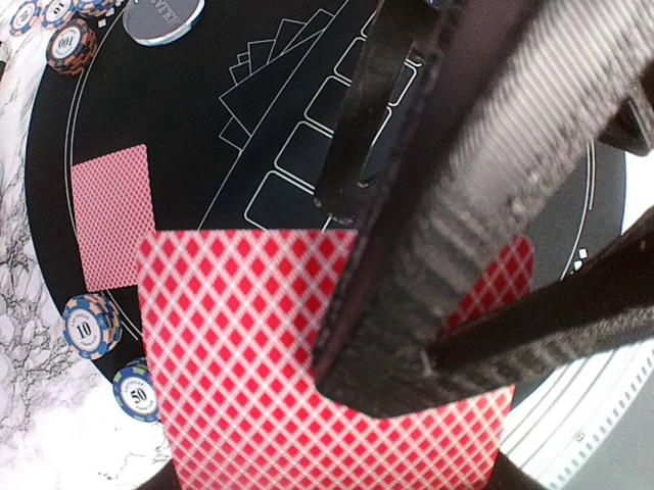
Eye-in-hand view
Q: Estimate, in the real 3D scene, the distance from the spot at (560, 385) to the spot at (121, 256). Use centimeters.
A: About 34.5 cm.
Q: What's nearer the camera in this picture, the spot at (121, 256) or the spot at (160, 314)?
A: The spot at (160, 314).
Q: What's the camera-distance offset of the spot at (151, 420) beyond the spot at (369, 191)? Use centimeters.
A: About 7.3 cm.
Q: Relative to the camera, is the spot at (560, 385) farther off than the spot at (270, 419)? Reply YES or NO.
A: YES.
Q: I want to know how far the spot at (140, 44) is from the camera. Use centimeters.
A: About 18.5 cm.
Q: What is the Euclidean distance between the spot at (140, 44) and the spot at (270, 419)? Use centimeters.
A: About 25.1 cm.
